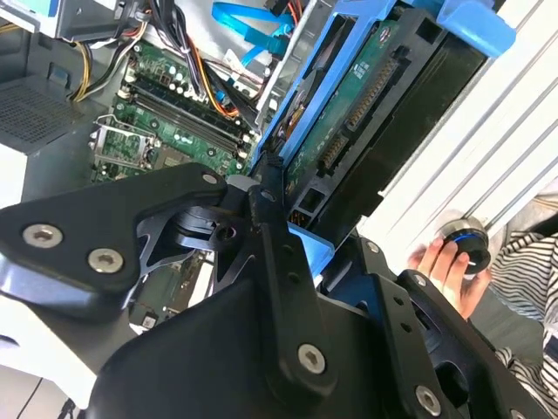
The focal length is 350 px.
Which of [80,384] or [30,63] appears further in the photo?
[30,63]

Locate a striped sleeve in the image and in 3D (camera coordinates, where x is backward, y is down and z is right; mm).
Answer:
(532,263), at (-677, 111, 505)

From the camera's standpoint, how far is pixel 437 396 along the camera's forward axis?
7.1 centimetres

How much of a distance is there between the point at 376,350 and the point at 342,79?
94 millimetres

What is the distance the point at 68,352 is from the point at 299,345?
4.2 centimetres

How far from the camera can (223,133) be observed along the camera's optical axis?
0.409 m

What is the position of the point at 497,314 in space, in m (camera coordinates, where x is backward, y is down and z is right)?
(-1.685, 0.531, 1.084)

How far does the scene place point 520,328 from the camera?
171.9 cm

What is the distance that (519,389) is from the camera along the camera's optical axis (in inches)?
3.45

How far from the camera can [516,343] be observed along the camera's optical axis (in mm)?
1771

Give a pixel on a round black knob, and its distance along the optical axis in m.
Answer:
[466,238], 0.465 m

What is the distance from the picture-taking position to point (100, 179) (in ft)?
1.505

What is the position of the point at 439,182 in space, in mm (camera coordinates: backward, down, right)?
(-460, -32, 217)

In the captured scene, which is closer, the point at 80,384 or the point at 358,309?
the point at 80,384

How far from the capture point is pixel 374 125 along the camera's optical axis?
11.0 cm

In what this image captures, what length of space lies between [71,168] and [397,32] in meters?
0.400

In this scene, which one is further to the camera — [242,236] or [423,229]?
[423,229]

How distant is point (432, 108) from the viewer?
104 mm

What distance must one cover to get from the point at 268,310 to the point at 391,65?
8.0 centimetres
